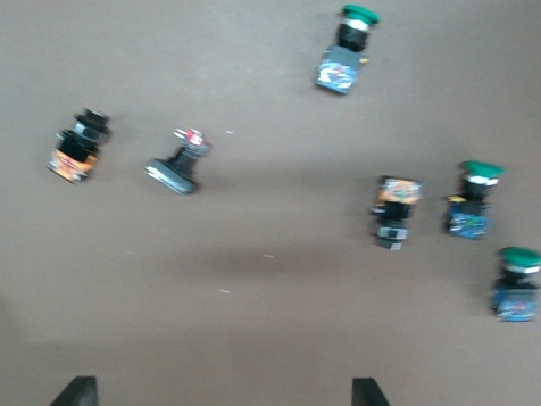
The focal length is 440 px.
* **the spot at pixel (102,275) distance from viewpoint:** 50.6 cm
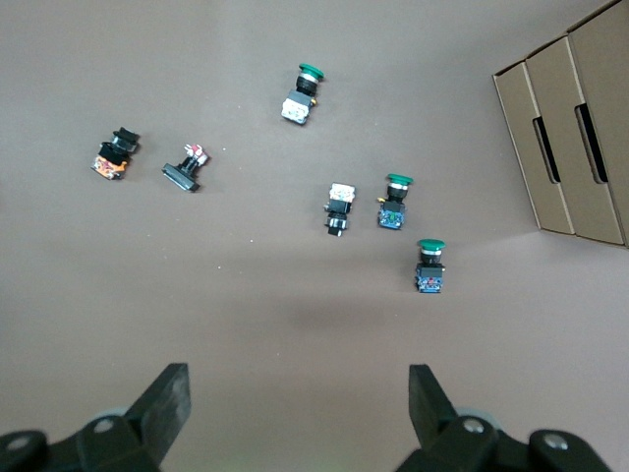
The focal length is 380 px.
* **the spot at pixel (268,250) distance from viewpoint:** 59.3 cm
